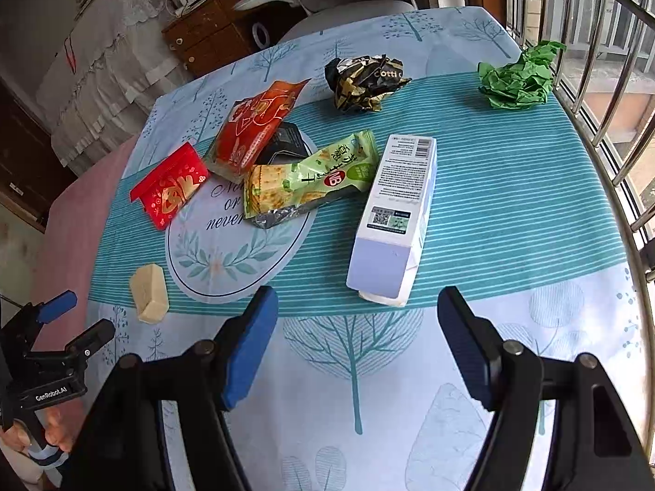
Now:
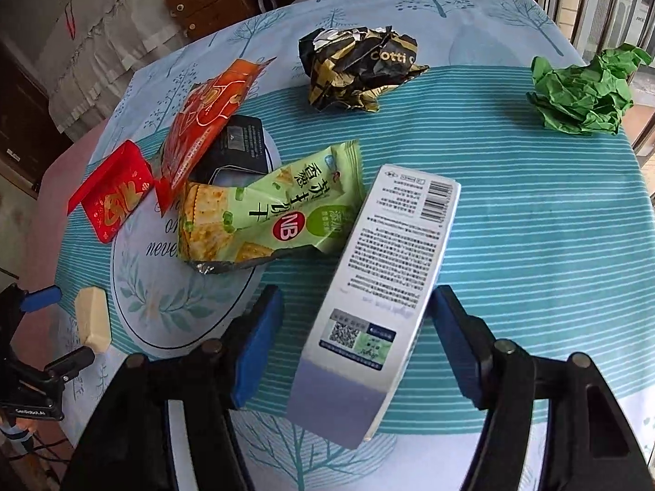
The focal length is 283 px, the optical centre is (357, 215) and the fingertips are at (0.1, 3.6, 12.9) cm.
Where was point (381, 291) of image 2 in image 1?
[398, 193]
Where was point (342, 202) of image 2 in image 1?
[367, 161]
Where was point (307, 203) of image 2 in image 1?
[343, 167]
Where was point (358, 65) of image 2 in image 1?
[367, 81]
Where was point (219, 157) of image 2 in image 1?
[274, 147]
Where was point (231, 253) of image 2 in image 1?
[295, 200]
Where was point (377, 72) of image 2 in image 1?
[379, 84]
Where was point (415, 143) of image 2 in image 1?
[407, 128]
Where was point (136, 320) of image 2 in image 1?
[198, 281]
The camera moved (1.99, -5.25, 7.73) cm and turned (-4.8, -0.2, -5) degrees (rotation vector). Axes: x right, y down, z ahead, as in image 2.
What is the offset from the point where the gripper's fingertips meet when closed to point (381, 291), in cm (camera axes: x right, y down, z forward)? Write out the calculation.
In image 1: (398, 193)
Lens distortion: small
Corrected for the turn = (398, 193) rotated by (4.8, 0.2, 5) degrees = (402, 173)
Disparity in y = 173 − 291 = -118 px
Pixels from centre = 173 − 215 = -42 px
Depth = (focal length × move down − pixels from centre × move ahead) / disparity = (283 × (-5.25) − (-42) × 7.73) / (-118) = (-1485.75 − (-324.66)) / (-118) = -1161.09 / (-118) = 9.8 cm
Right of the camera = (x − centre x) × depth / focal length = (381 − 357) × 9.8 / 283 = 0.8 cm
Down from the camera = (y − centre y) × depth / focal length = (291 − 215) × 9.8 / 283 = 2.6 cm
From the fingertips = (right, down, depth) − fingertips = (0.8, 2.6, 9.8) − (0.1, 3.6, 12.9) = (0.7, -1.0, -3.1) cm
Would closing now pinch that exact spot? maybe
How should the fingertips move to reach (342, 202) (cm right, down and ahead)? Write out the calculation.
In image 1: (367, 161)
Lens distortion: small
Corrected for the turn = (367, 161) rotated by (4.8, 0.2, 5) degrees = (374, 137)
Disparity in y = 137 − 202 = -65 px
Pixels from centre = 137 − 215 = -78 px
Depth = (focal length × move down − pixels from centre × move ahead) / disparity = (283 × (-5.25) − (-78) × 7.73) / (-65) = (-1485.75 − (-602.94)) / (-65) = -882.81 / (-65) = 13.6 cm
Right of the camera = (x − centre x) × depth / focal length = (342 − 357) × 13.6 / 283 = -0.7 cm
Down from the camera = (y − centre y) × depth / focal length = (202 − 215) × 13.6 / 283 = -0.6 cm
From the fingertips = (right, down, depth) − fingertips = (-0.7, -0.6, 13.6) − (0.1, 3.6, 12.9) = (-0.8, -4.2, 0.7) cm
Would closing now pinch that exact spot? no
